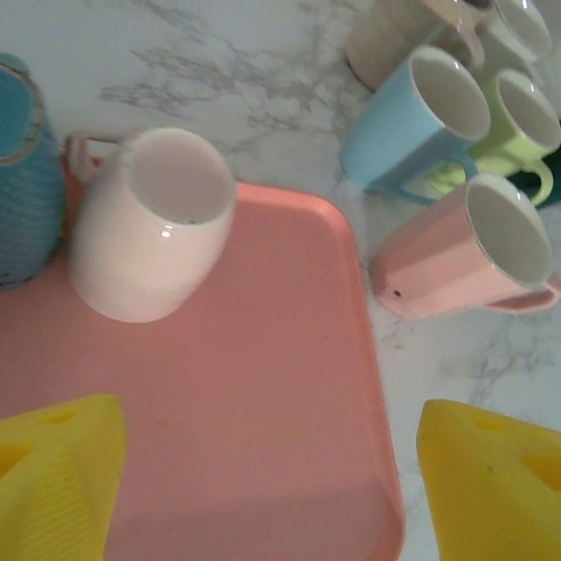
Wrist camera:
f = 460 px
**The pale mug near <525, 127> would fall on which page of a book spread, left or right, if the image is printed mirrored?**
left

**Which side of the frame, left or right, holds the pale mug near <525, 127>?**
right

